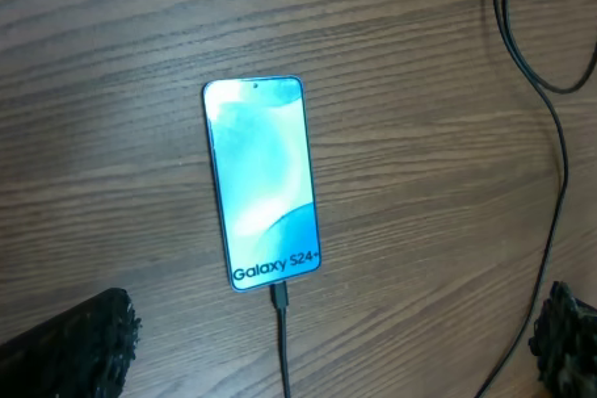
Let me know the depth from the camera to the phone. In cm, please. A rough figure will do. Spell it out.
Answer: Thirty-two centimetres
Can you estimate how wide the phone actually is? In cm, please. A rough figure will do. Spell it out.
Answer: Seven centimetres
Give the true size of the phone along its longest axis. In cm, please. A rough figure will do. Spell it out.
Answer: Sixteen centimetres
